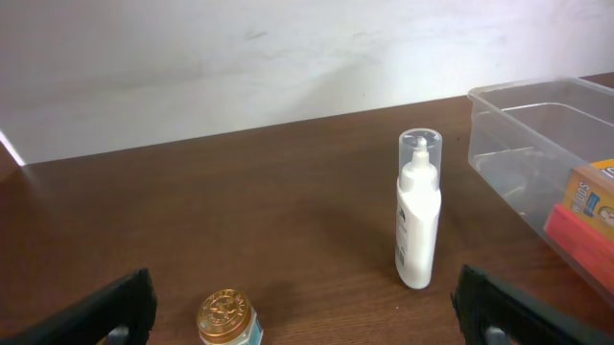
If you scanned the image starting at its left edge, which would you reach last, the bottle at (418, 195) or the jar?
=> the bottle
In a horizontally flipped copy of this photo, is the bottle at (418, 195) to the right or left of the jar?
=> left
If a marble started at the container at (542, 120) and rolled straight toward the left edge of the photo, would it cross the photo's centre line?
=> yes
